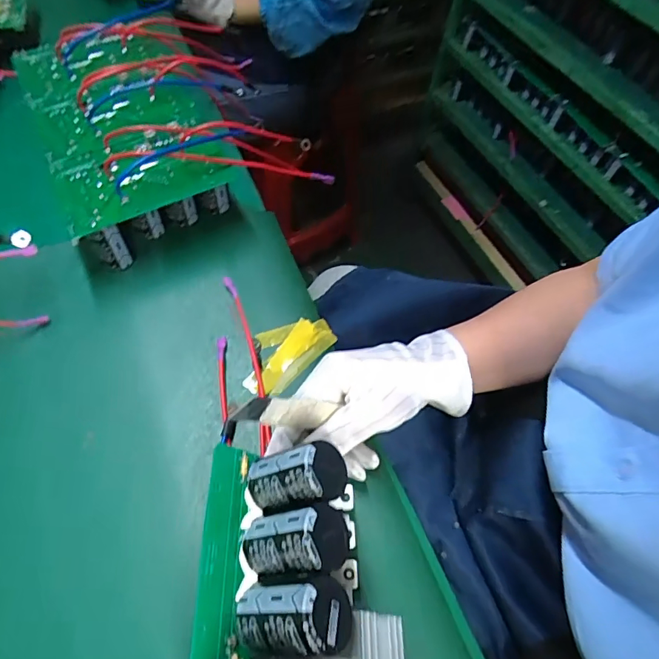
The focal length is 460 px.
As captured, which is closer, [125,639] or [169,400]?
[125,639]

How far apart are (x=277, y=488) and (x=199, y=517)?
0.359ft

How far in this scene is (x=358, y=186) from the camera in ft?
5.015

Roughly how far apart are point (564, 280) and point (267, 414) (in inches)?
11.41

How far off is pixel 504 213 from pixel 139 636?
46.34 inches

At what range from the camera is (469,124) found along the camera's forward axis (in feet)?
4.039

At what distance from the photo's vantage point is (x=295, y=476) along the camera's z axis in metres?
0.251

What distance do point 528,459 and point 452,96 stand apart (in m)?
1.084

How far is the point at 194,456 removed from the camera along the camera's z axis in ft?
1.133

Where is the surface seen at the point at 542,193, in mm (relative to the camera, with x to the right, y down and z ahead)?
(474, -302, 1129)

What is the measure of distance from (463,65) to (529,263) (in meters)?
0.494

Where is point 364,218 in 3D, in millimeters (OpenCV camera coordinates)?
(110, -376, 1648)

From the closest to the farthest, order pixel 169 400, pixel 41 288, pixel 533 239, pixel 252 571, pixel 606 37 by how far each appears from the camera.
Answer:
1. pixel 252 571
2. pixel 169 400
3. pixel 41 288
4. pixel 606 37
5. pixel 533 239

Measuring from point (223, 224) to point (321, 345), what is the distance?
17.3cm

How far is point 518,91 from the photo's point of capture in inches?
42.17

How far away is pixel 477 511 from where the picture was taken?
1.304 ft

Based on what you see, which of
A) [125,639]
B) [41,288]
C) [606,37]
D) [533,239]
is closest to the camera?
[125,639]

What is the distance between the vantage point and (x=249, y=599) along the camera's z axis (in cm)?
23.4

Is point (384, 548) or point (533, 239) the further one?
point (533, 239)

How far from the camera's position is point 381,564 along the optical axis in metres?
0.316

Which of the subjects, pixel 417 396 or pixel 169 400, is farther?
pixel 169 400

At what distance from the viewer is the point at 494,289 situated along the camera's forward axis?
569mm

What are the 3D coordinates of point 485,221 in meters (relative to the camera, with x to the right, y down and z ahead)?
(0.374, -0.259, 1.203)
